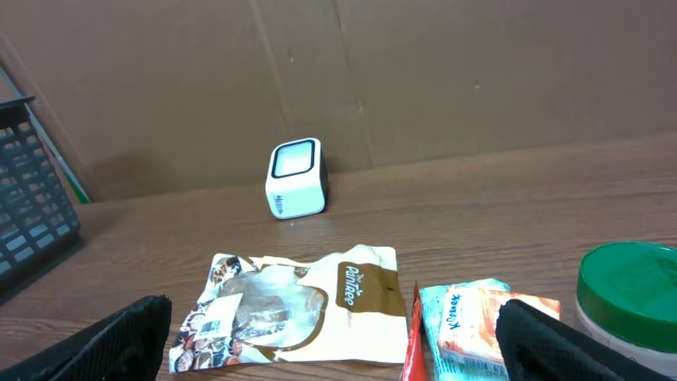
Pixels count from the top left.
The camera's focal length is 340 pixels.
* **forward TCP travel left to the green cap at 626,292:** 3 inches
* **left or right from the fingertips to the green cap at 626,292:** right
